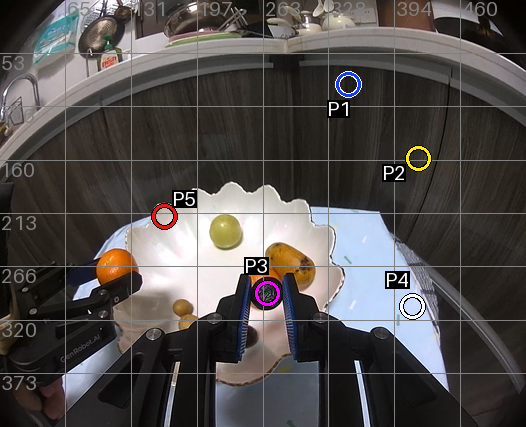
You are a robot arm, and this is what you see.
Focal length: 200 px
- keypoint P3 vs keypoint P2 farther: Keypoint P2.
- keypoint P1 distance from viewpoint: 29cm.
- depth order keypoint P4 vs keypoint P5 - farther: Keypoint P5.
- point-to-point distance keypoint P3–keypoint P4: 21cm.
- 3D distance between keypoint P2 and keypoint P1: 19cm.
